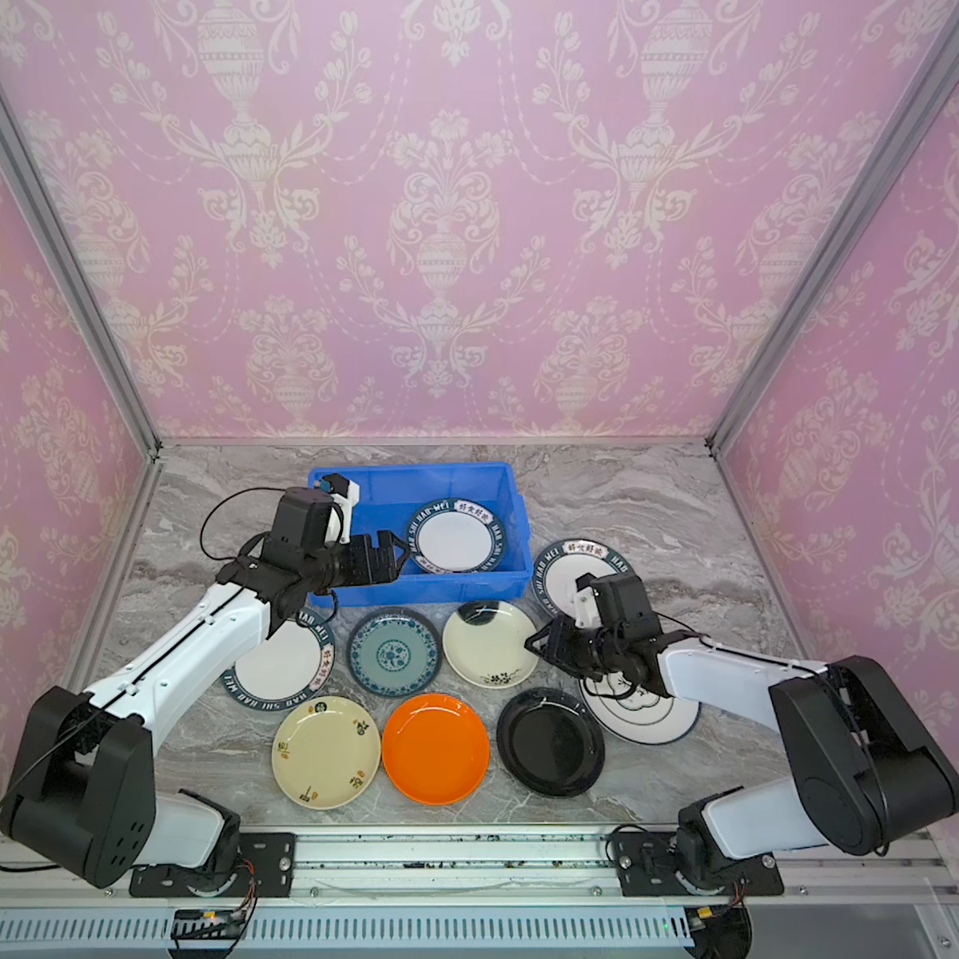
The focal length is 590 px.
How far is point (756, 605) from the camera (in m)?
0.995
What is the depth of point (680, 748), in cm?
84.5
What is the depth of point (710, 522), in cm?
111.2
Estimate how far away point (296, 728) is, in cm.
84.9
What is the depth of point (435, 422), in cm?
124.1
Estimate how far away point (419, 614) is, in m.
0.981
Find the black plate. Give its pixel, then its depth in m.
(551, 740), 1.049 m
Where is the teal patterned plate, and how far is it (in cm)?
(390, 653), 94.0 cm
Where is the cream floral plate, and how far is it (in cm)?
(323, 751), 84.0 cm
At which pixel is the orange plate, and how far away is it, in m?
(435, 748), 0.830 m
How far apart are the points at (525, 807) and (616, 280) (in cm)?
82.2
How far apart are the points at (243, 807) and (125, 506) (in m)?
0.659
